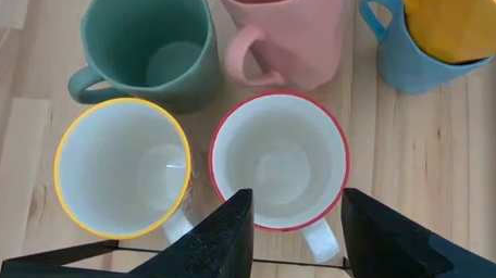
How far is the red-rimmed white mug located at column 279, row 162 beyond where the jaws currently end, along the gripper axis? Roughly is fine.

approximately 0.19 metres

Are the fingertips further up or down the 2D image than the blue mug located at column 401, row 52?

down

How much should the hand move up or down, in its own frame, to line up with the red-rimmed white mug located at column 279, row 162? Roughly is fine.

down: 0.07 metres

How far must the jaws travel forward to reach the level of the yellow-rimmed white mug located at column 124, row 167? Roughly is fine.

approximately 0.16 metres

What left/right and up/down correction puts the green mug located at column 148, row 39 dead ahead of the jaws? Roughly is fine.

left: 0.12 metres; up: 0.03 metres

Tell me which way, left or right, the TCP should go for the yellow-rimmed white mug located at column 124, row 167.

left

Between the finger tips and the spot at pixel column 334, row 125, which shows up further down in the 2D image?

the finger tips

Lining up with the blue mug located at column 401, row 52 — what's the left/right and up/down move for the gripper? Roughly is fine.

right: 0.10 metres; up: 0.02 metres

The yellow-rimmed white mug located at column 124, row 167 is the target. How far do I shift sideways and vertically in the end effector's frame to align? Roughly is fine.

left: 0.12 metres; down: 0.06 metres

